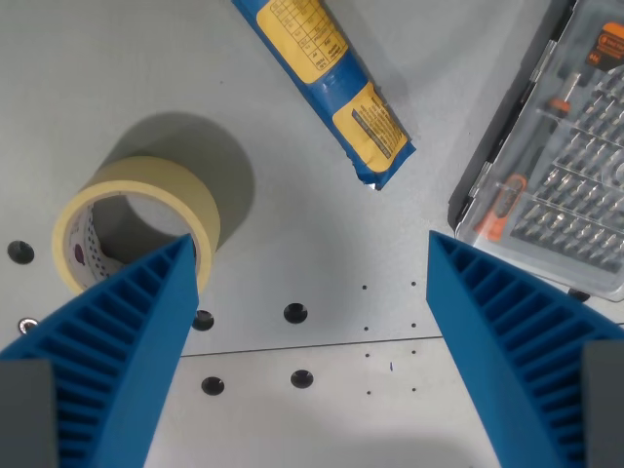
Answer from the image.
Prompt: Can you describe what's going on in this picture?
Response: A gripper with blue ribbed fingers is held over a pale grey surface dotted with dark holes. Around it lie a roll of tape on the left, a blue packet with yellow printed labels at the top, and a clear case of tools and bits on the right. Nothing appears to be held between the fingers.

Prompt: Could you work out the distance between the surface at (351, 428) and the surface at (523, 151)?
Response: around 263 millimetres

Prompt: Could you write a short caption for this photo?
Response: A blue-fingered gripper hovers over a work surface scattered with workshop supplies.

Prompt: How far is the grey metal table at pixel (293, 244) from where the picture was taken?
Response: around 419 millimetres

Prompt: How far is it from the grey metal table at pixel (293, 244) over to the surface at (414, 391)?
Response: around 164 millimetres

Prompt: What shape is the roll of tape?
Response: It is a hollow cylinder, like a thick ring.

